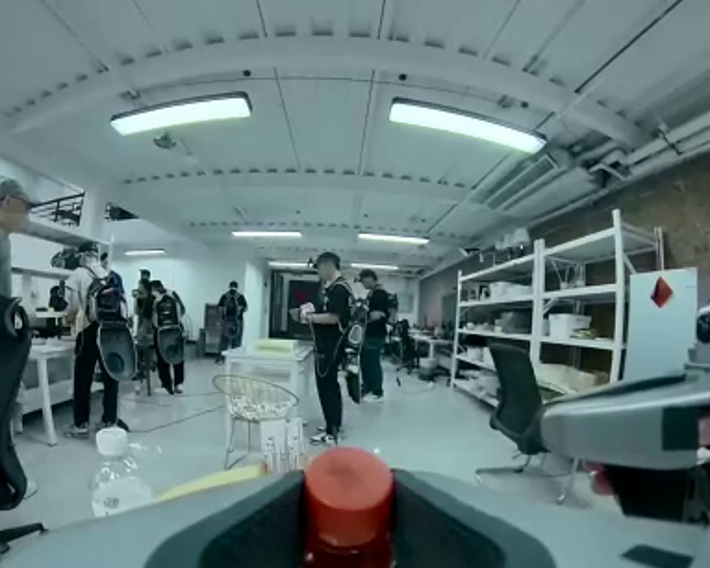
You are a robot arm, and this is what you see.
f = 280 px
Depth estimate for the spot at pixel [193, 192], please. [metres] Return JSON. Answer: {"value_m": 3.83}
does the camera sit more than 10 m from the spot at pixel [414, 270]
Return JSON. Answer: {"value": false}
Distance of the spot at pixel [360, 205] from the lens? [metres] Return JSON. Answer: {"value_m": 4.37}
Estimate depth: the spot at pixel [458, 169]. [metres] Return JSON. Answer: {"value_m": 3.20}
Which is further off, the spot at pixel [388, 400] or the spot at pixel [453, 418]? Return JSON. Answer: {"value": "spot at pixel [388, 400]"}
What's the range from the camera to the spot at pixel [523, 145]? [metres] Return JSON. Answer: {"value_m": 2.00}
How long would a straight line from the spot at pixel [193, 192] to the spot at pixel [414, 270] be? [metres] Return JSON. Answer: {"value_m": 3.89}
